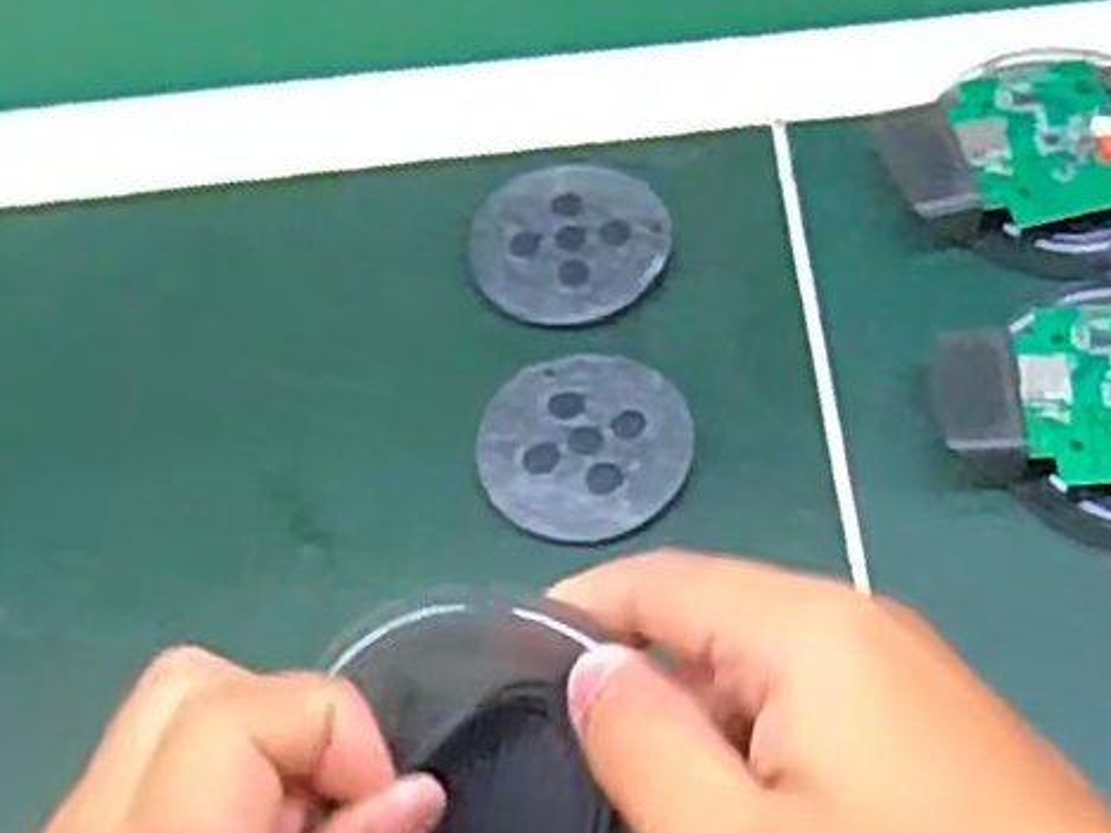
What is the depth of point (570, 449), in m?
0.444
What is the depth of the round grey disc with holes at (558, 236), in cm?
48.0
